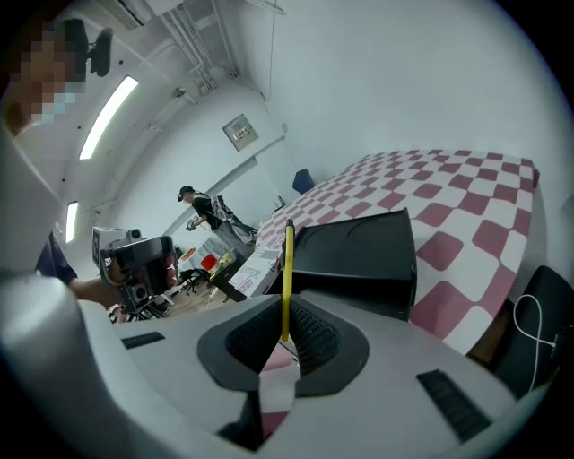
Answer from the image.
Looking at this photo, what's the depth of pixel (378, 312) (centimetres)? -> approximately 15.7 cm
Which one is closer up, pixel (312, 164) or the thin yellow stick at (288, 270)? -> the thin yellow stick at (288, 270)
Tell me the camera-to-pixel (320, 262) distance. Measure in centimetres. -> approximately 23.7 cm
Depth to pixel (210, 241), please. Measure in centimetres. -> approximately 238.4 cm
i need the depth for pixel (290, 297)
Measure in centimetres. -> approximately 9.9 cm
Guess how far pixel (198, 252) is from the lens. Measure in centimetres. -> approximately 215.3 cm
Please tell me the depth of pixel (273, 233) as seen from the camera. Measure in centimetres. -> approximately 67.5 cm
